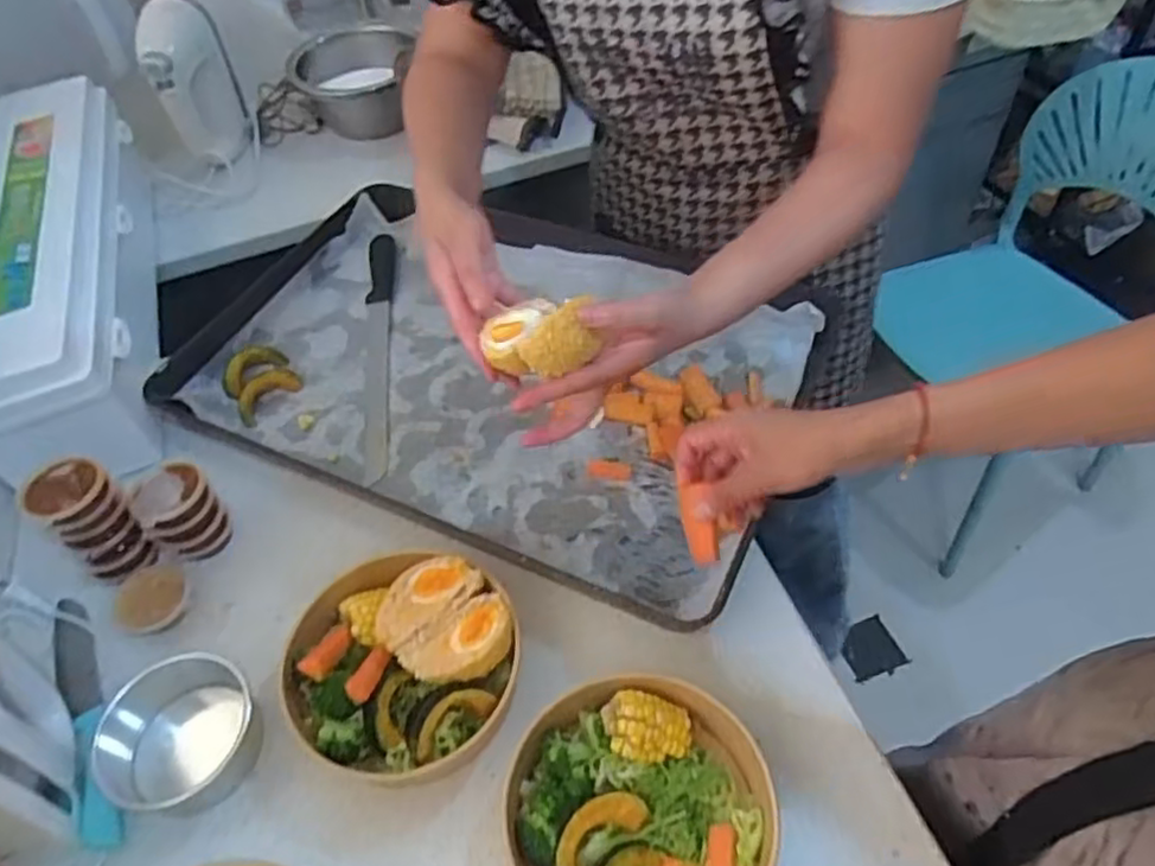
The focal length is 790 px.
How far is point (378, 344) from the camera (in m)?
0.852
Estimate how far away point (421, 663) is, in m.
0.568
